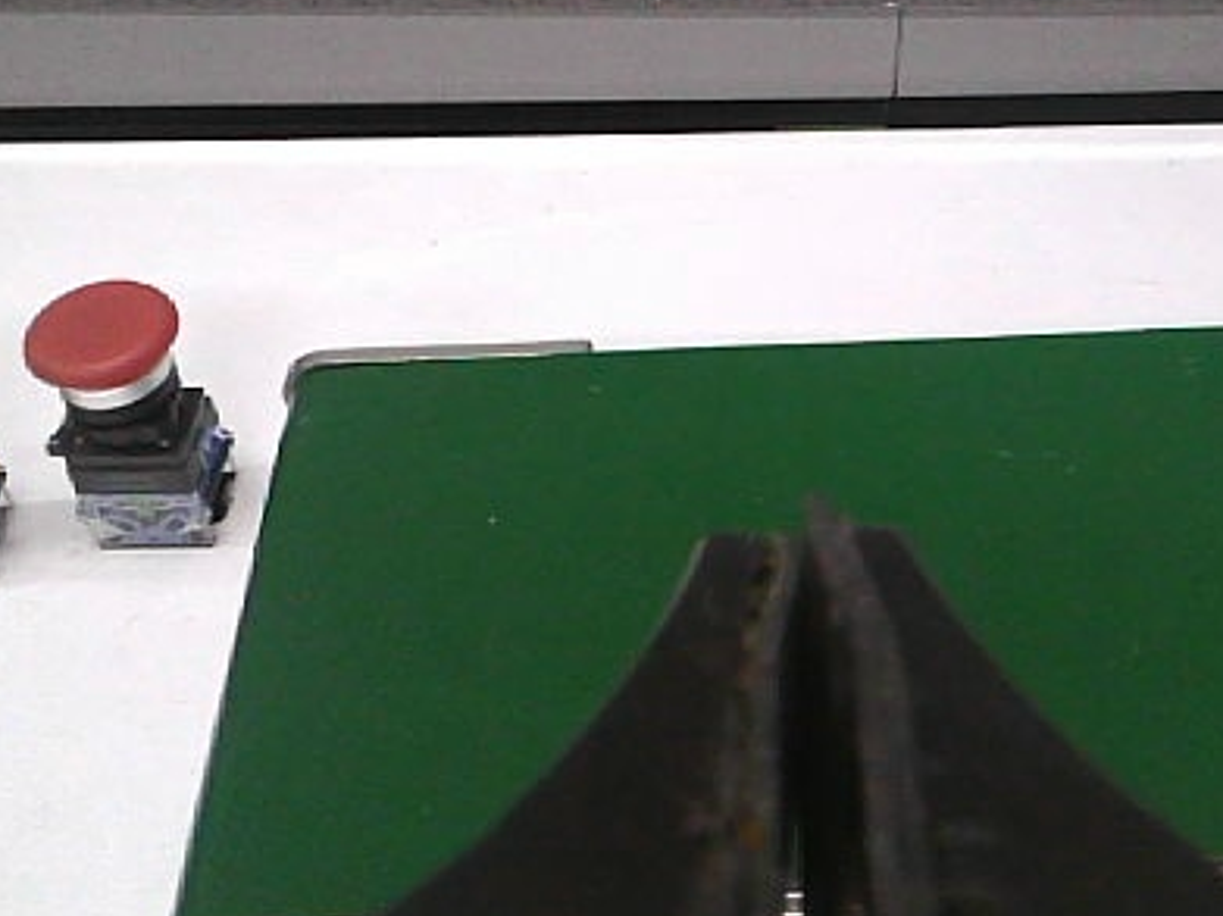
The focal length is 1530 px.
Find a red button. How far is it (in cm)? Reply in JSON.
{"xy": [95, 336], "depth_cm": 40.4}
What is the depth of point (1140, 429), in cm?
39.1
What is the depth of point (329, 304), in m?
0.52
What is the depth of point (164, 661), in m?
0.42
